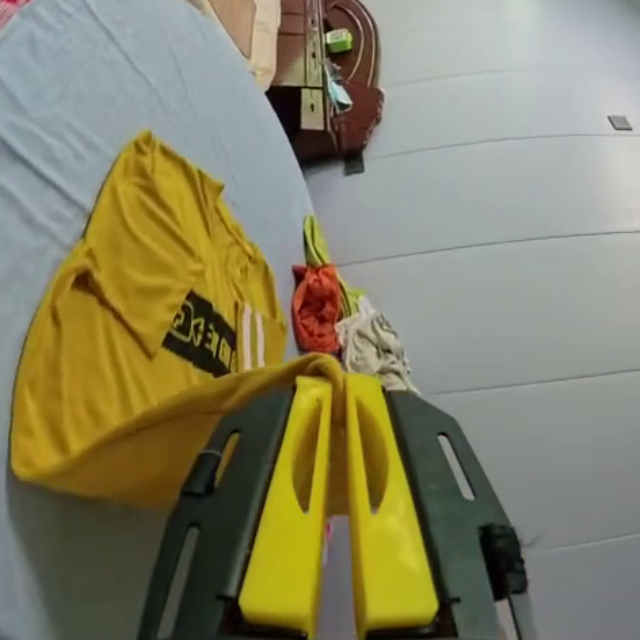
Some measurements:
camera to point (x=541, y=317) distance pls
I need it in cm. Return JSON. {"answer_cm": 142.5}
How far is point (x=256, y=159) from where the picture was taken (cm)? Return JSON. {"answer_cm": 100.1}
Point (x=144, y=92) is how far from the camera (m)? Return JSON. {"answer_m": 0.547}
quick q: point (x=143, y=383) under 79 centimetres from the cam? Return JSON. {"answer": true}
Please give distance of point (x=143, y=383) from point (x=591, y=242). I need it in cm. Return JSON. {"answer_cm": 179.8}
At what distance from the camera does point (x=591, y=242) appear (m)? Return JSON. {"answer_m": 1.443}
